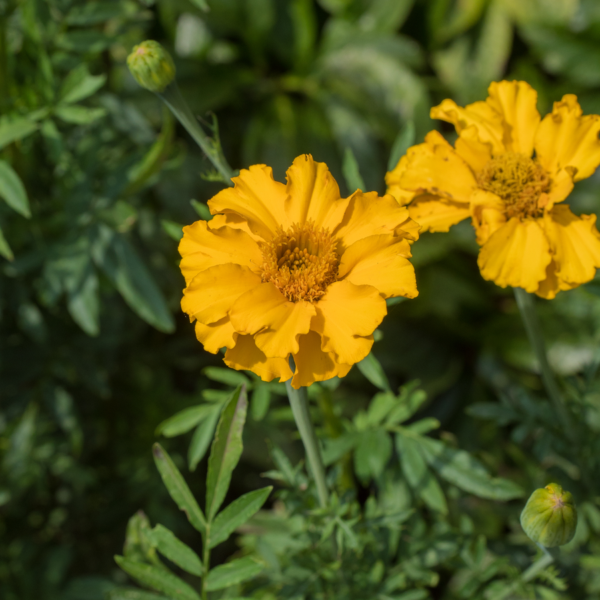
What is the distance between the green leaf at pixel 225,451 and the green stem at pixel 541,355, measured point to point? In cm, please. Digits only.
9
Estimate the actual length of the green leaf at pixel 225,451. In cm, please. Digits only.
3
